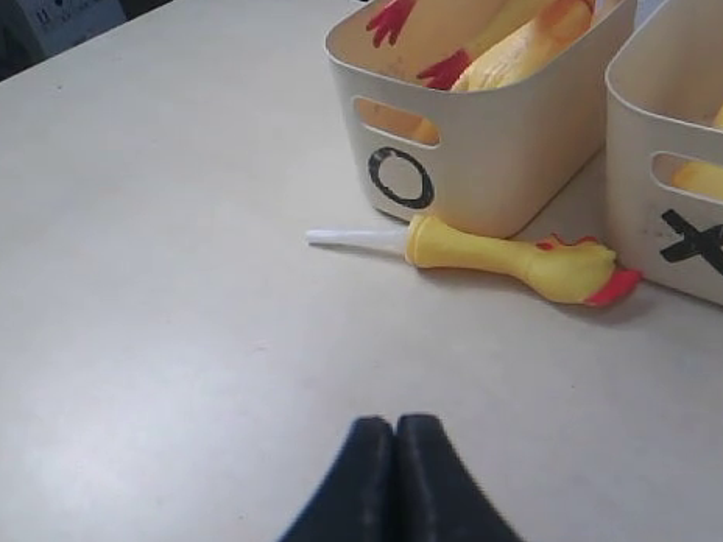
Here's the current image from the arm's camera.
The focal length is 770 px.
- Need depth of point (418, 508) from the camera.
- 8.8 cm
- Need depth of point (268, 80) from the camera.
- 84.8 cm
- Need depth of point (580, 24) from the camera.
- 57.2 cm
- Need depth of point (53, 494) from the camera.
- 48.9 cm
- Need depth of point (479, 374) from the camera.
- 50.4 cm
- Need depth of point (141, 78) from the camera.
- 89.8 cm
